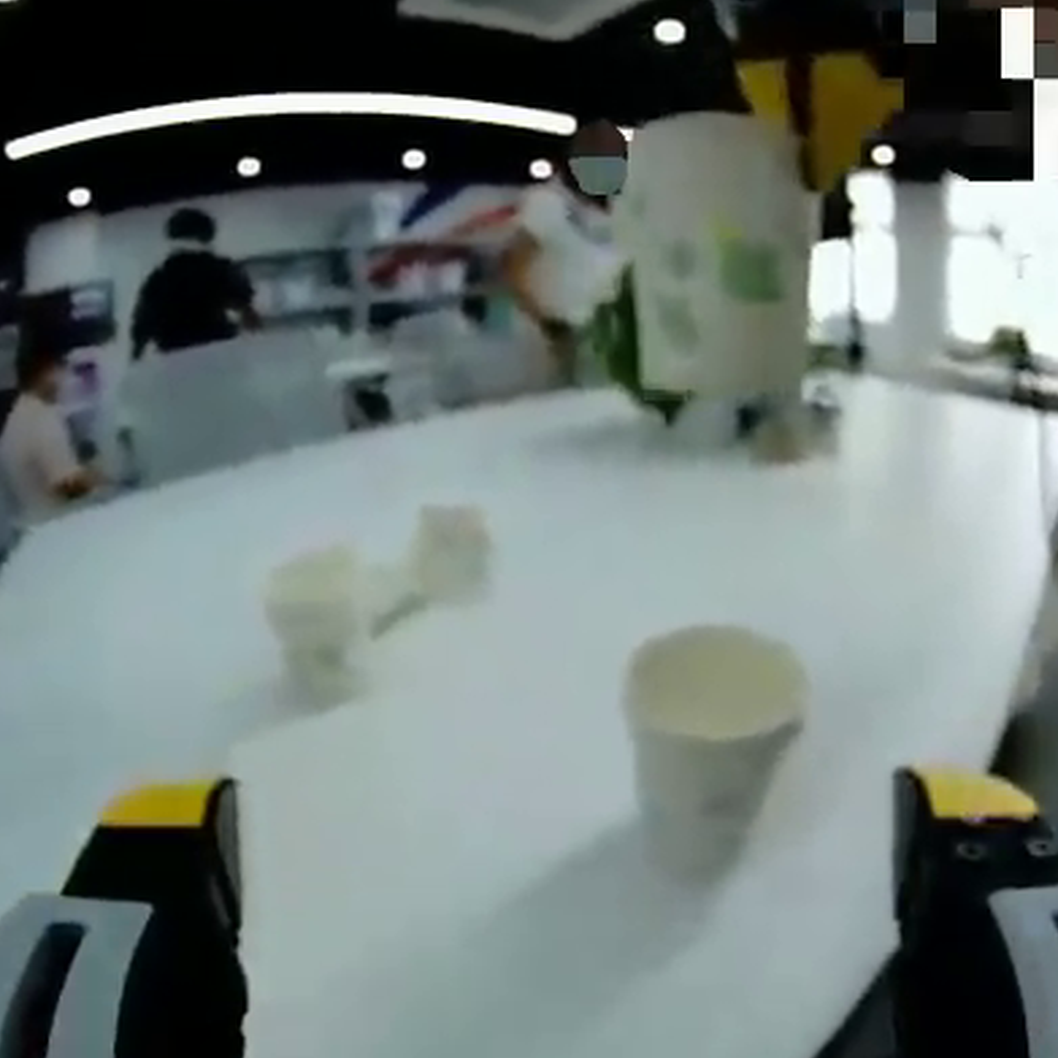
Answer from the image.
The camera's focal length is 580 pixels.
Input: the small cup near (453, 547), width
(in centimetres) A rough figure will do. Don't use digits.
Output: six centimetres
